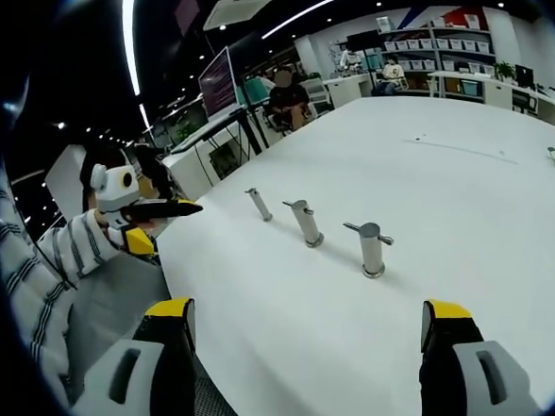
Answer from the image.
Input: Is the surface at (x=248, y=344) set back farther from the camera than the surface at (x=330, y=94)? Return a boolean.
Output: False
Input: I wonder if the surface at (x=254, y=124) is further away from the camera than the surface at (x=374, y=118). Return a boolean.
Output: True
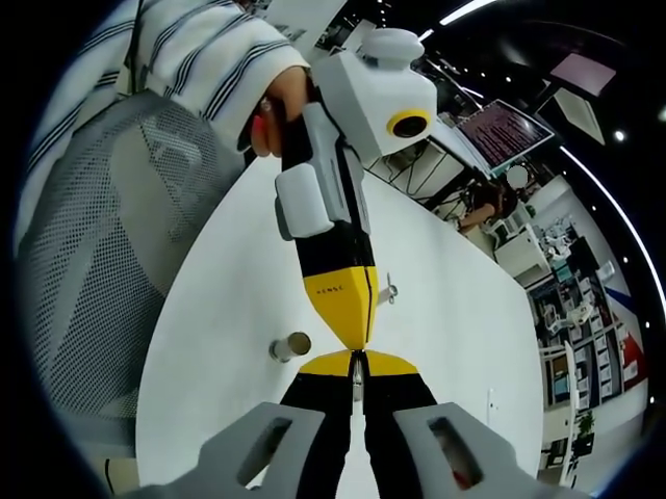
Input: Is the surface at (x=521, y=327) set back farther from the camera than the surface at (x=195, y=204)? Return a boolean.
Output: True
Input: I wonder if the surface at (x=292, y=294) is further away from the camera than the surface at (x=379, y=102). Return a boolean.
Output: True
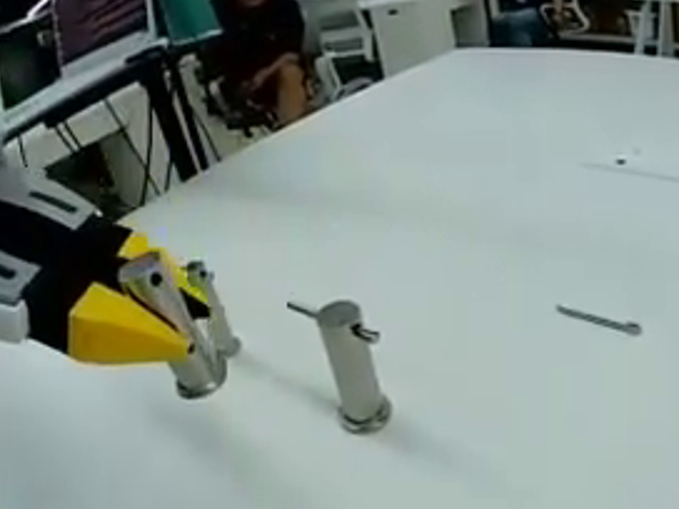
Input: Is the surface at (x=625, y=38) set back farther from the camera than the surface at (x=428, y=470)? Return a boolean.
Output: True
Input: I wonder if the surface at (x=415, y=470) is further away from the camera than the surface at (x=230, y=160). Return a boolean.
Output: False
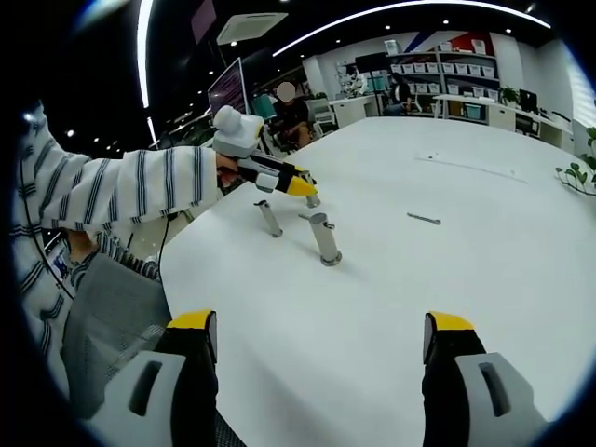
Input: Is the surface at (x=397, y=286) set back farther from the camera than the surface at (x=415, y=340)? Return a boolean.
Output: True
Input: I wonder if the surface at (x=416, y=164) is further away from the camera than the surface at (x=400, y=71). Return a boolean.
Output: False
